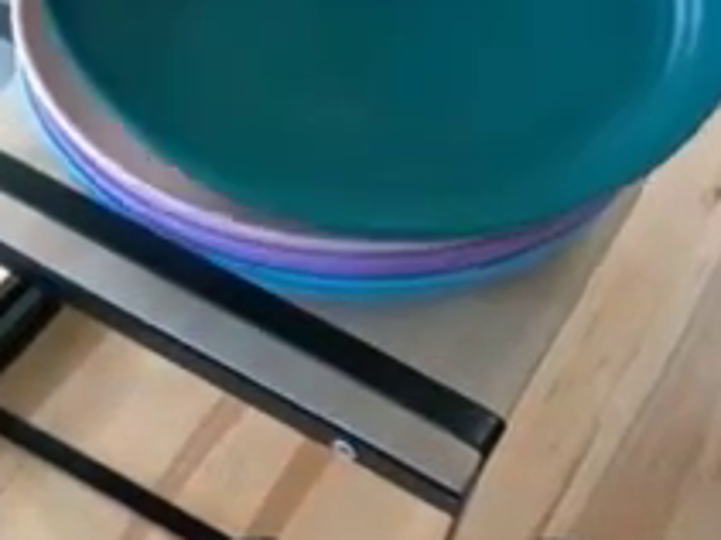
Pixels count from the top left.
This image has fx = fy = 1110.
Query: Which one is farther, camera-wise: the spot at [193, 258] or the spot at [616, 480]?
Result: The spot at [616, 480]
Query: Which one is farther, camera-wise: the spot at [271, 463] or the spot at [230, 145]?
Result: The spot at [271, 463]
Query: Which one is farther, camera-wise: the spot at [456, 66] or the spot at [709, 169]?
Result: The spot at [709, 169]
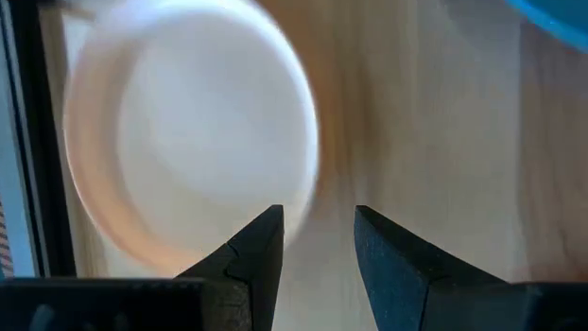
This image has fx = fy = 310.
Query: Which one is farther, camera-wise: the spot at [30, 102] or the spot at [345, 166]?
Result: The spot at [30, 102]
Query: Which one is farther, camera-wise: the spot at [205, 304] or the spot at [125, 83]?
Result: The spot at [125, 83]
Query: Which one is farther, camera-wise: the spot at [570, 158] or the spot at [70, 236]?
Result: The spot at [70, 236]
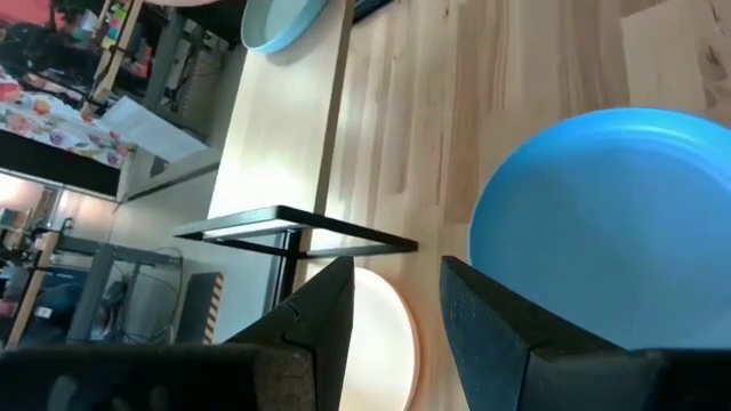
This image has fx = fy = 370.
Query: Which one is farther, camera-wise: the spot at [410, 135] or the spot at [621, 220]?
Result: The spot at [410, 135]
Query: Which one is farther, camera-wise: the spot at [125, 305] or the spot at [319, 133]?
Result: The spot at [125, 305]
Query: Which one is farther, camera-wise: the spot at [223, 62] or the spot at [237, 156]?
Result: The spot at [223, 62]
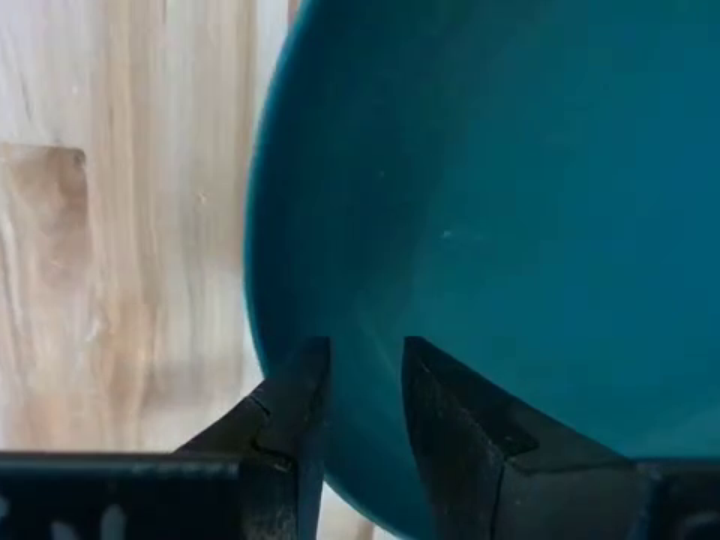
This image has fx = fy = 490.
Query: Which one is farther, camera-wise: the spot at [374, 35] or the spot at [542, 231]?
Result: The spot at [542, 231]
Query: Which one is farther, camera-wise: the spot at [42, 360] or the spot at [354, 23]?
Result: The spot at [42, 360]
